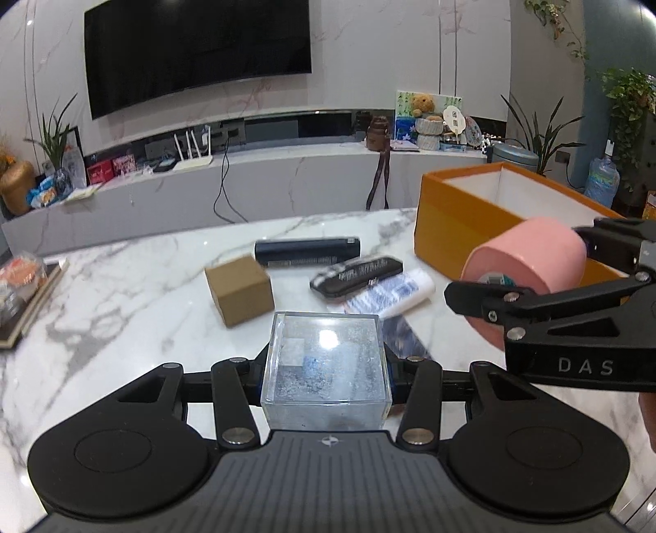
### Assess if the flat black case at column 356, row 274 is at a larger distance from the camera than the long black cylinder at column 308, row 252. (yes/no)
No

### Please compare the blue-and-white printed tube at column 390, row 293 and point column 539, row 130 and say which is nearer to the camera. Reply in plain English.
The blue-and-white printed tube at column 390, row 293 is the nearer one.

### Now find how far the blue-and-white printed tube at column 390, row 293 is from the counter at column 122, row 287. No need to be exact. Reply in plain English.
roughly 366 mm

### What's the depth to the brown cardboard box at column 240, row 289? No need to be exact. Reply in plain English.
291 mm from the camera.

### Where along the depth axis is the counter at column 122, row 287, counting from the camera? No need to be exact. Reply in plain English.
Looks like 370 mm.

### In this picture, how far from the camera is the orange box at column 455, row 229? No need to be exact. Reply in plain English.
The orange box at column 455, row 229 sits about 323 mm away.

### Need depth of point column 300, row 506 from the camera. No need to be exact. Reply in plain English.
It's roughly 41 mm from the lens.

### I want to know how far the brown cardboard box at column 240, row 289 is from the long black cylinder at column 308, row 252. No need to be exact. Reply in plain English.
115 mm or so.

